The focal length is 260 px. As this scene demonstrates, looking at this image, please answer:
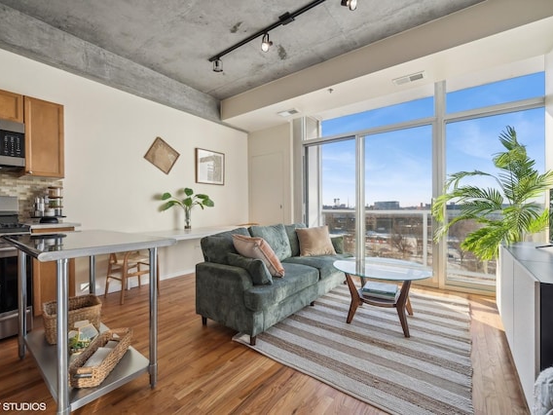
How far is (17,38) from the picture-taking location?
264 centimetres

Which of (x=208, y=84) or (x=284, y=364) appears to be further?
(x=208, y=84)

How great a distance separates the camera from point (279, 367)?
1.86m

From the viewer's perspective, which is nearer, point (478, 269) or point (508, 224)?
point (508, 224)

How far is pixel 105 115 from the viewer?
11.2 ft

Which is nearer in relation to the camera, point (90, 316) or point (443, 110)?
point (90, 316)

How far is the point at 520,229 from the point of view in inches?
105

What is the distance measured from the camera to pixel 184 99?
4279mm

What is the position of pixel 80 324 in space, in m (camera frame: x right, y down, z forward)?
(-1.33, 0.80, 1.78)

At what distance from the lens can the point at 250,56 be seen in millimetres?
3513

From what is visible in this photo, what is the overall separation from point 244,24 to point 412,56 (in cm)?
190

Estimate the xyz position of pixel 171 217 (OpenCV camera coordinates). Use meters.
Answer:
(-1.69, 0.16, 4.22)

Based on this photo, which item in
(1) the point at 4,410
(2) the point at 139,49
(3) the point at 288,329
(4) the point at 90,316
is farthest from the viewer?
(2) the point at 139,49

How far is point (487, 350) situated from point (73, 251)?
286cm

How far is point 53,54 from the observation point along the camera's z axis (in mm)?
2883

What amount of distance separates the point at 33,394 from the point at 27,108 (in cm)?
252

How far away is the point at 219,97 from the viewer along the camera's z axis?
4797 mm

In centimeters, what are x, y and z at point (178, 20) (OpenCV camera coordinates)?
(-106, -202, 283)

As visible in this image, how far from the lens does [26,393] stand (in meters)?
1.59

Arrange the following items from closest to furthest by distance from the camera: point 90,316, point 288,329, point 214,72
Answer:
point 90,316
point 288,329
point 214,72

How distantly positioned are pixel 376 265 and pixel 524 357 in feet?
4.48

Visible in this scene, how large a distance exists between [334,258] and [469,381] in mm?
1741

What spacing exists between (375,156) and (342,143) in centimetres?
68
